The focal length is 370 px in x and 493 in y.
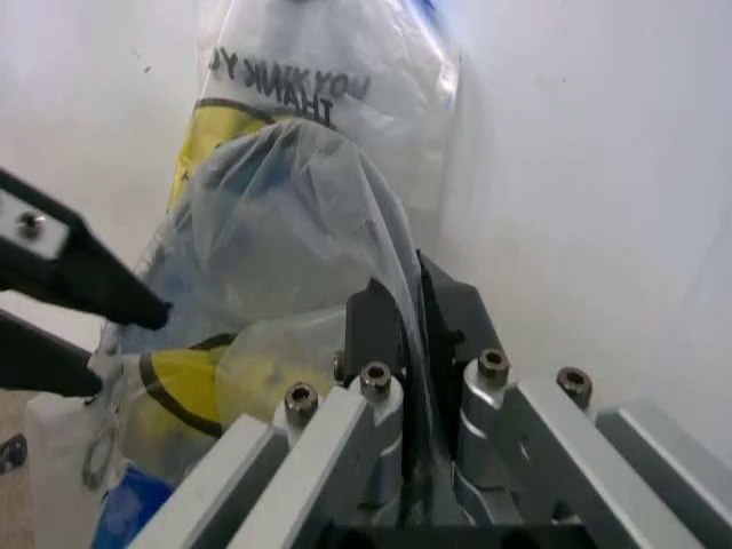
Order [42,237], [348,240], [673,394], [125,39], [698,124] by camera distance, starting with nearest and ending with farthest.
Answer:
[42,237]
[348,240]
[698,124]
[673,394]
[125,39]

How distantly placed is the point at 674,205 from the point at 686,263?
44mm

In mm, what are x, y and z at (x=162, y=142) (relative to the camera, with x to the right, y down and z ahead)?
(-266, -133, 492)

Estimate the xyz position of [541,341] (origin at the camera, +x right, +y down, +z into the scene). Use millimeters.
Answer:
(192, 53, 395)

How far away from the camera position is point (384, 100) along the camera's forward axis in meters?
0.354

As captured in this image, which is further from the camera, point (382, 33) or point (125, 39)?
point (125, 39)

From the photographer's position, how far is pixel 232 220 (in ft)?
0.617

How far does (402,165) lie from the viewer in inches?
14.38

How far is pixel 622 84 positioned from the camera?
31.0 cm

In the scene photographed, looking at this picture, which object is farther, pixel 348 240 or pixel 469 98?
pixel 469 98

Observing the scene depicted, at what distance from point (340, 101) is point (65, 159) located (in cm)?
47.9

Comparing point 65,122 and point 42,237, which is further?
point 65,122

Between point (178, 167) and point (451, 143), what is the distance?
264mm

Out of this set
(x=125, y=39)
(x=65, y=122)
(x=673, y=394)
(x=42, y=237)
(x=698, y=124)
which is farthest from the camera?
(x=65, y=122)

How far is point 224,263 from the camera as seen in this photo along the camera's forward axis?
19.5cm

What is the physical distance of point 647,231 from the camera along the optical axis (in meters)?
0.334

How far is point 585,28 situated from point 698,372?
26.9cm

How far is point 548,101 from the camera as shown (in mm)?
332

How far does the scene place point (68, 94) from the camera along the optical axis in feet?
1.723

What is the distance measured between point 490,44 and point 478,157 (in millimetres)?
76

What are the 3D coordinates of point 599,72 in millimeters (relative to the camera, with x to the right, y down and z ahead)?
(202, -129, 313)

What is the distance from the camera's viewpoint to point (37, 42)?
0.516m
